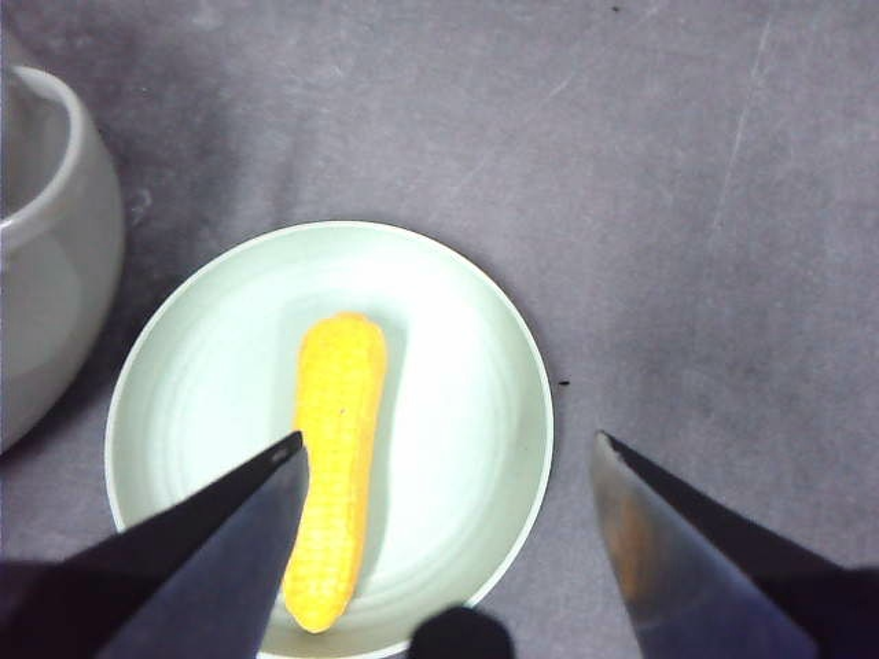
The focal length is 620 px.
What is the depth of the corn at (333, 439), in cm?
25.8
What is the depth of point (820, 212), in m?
0.35
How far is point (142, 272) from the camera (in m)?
0.33
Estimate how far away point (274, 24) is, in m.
0.39
